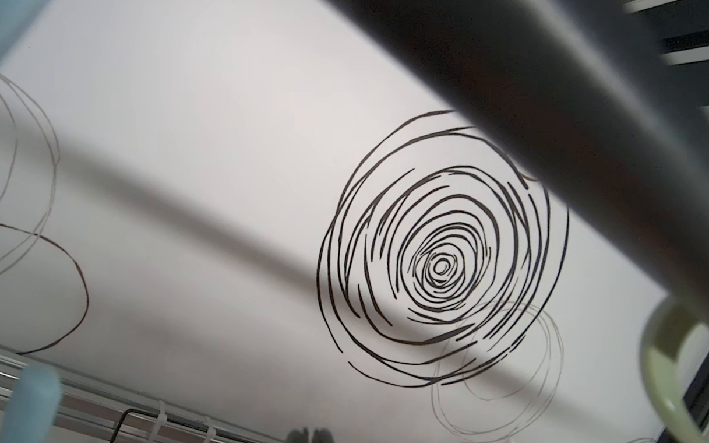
[INFO] nearer item, pixel x=514, y=396 vs pixel x=38, y=176: pixel x=38, y=176
[INFO] sensor-to-pixel x=224, y=63 distance: 33.0 cm
[INFO] farther object (pixel x=512, y=282 | pixel x=74, y=36): pixel x=512, y=282
[INFO] closer to camera (pixel x=257, y=168 vs pixel x=572, y=425): pixel x=257, y=168
[INFO] dist pixel x=224, y=63 to pixel x=514, y=396: 52.6 cm
